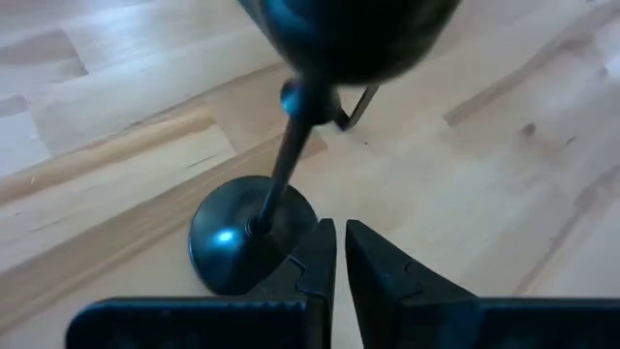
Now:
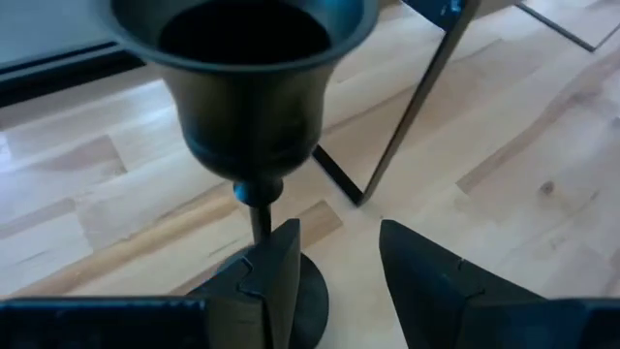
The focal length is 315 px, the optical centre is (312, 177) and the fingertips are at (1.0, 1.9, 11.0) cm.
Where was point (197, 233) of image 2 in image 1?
[172, 145]
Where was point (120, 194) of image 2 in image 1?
[81, 97]
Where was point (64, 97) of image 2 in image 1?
out of view
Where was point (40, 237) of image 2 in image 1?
out of view
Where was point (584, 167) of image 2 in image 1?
[568, 112]
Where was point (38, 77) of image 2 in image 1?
out of view
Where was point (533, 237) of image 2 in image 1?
[509, 176]
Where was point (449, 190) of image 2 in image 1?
[435, 122]
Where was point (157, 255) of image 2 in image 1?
[128, 165]
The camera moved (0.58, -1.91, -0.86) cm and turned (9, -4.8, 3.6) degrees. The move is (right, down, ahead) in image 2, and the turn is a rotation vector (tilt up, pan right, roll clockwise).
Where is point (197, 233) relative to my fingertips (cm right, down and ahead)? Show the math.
Same point in image 1: (172, 145)
Lens distortion: small
Without the rotation = (172, 145) rotated by (-9, 4.8, -3.6) degrees = (203, 203)
Parallax in y = 203 − 233 = -30 px
Pixels from centre = 203 − 177 = 26 px
Depth = (focal length × move down − pixels from centre × move ahead) / parallax = (315 × (-1.91) − 26 × (-0.86)) / (-30) = (-601.65 − (-22.36)) / (-30) = -579.29 / (-30) = 19.3 cm
Right of the camera = (x − centre x) × depth / focal length = (197 − 312) × 19.3 / 315 = -7.0 cm
Down from the camera = (y − centre y) × depth / focal length = (233 − 177) × 19.3 / 315 = 3.4 cm
From the fingertips = (right, down, depth) − fingertips = (-7.0, 3.4, 19.3) − (1.0, 1.9, 11.0) = (-8.0, 1.5, 8.3) cm
Between the fingers? no
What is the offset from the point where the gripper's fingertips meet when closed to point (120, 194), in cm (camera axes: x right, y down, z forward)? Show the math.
Same point in image 1: (81, 97)
Lens distortion: small
Without the rotation = (81, 97) rotated by (-9, 4.8, -3.6) degrees = (121, 164)
Parallax in y = 164 − 194 = -30 px
Pixels from centre = 164 − 177 = -13 px
Depth = (focal length × move down − pixels from centre × move ahead) / parallax = (315 × (-1.91) − (-13) × (-0.86)) / (-30) = (-601.65 − 11.18) / (-30) = -612.83 / (-30) = 20.4 cm
Right of the camera ≈ -12.6 cm
Down from the camera ≈ 1.1 cm
From the fingertips = (right, down, depth) − fingertips = (-12.6, 1.1, 20.4) − (1.0, 1.9, 11.0) = (-13.6, -0.8, 9.4) cm
Between the fingers? no
